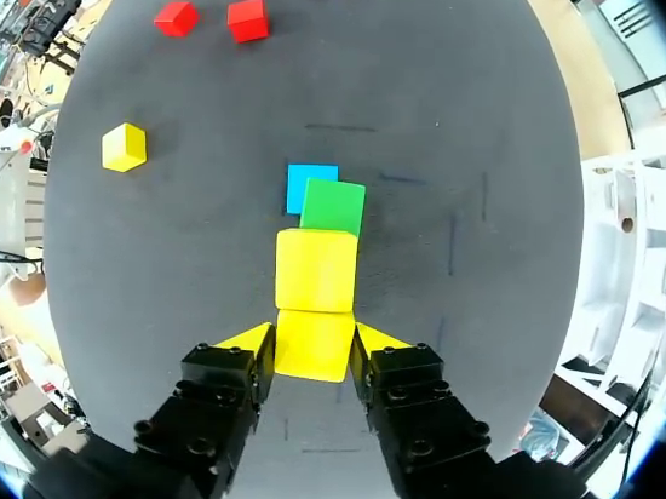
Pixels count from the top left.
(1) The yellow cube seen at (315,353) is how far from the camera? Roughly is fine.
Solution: About 9 cm
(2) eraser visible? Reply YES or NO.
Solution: NO
